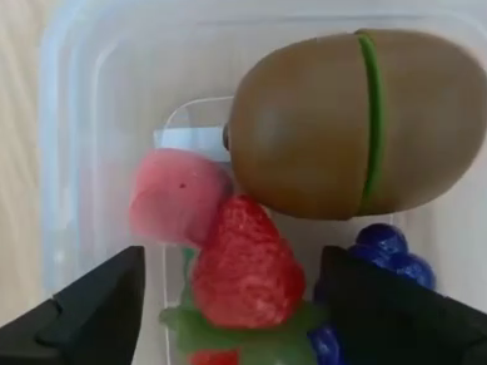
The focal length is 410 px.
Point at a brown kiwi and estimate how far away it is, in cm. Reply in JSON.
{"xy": [361, 126], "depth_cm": 9.6}
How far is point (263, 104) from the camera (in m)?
0.102
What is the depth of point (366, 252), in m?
0.114
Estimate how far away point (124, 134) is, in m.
0.140
